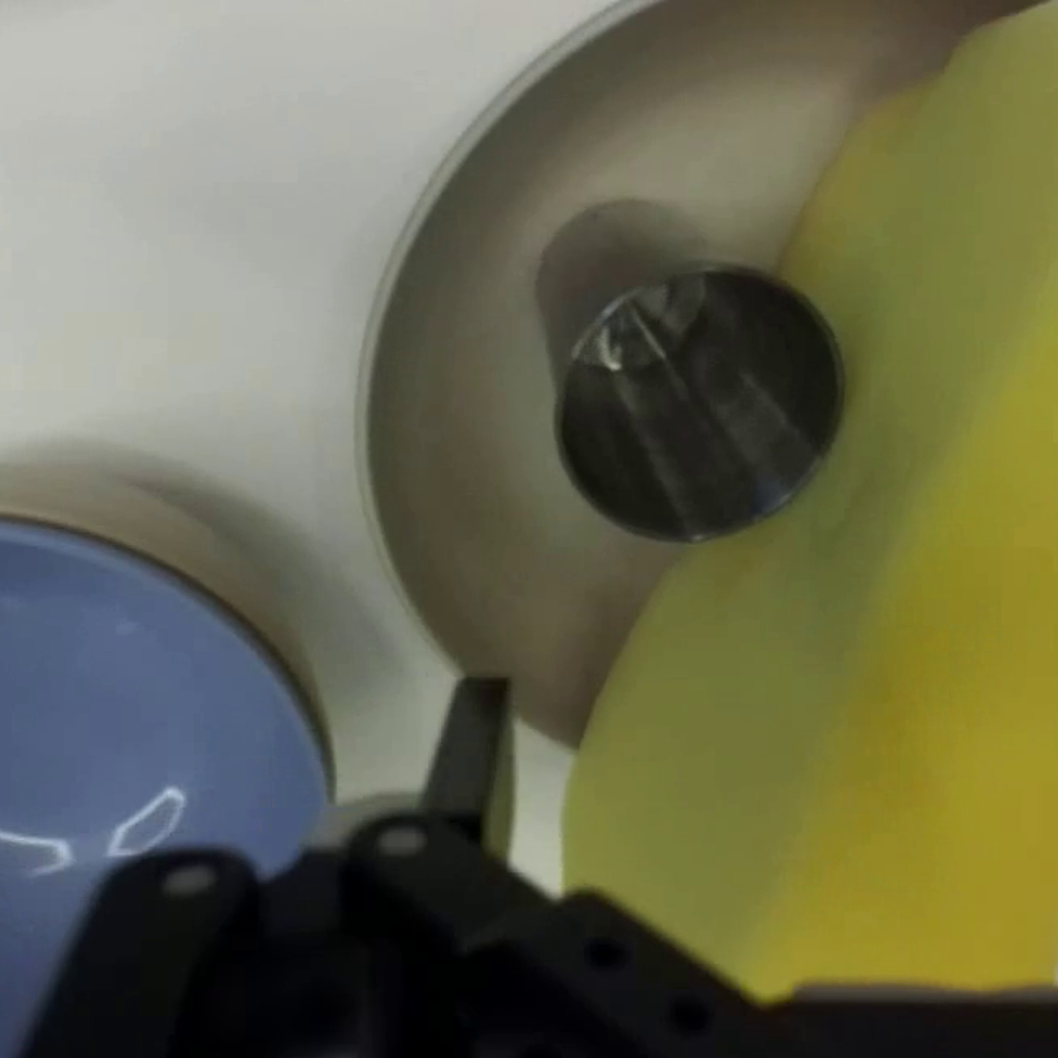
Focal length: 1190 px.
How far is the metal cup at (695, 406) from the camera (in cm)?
23.6
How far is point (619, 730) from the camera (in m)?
0.297
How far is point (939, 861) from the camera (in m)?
0.218
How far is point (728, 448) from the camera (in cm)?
25.7
